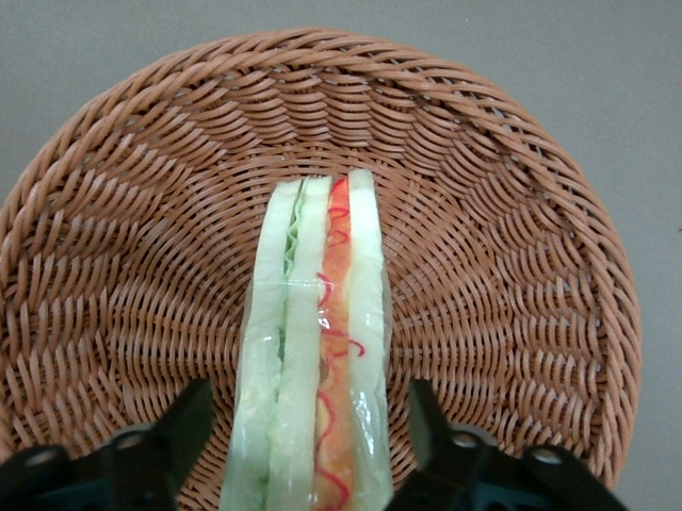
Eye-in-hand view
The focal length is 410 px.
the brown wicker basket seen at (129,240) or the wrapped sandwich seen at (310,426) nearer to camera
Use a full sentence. When the brown wicker basket seen at (129,240) and the wrapped sandwich seen at (310,426) are compared by distance to the camera, the closer is the wrapped sandwich.
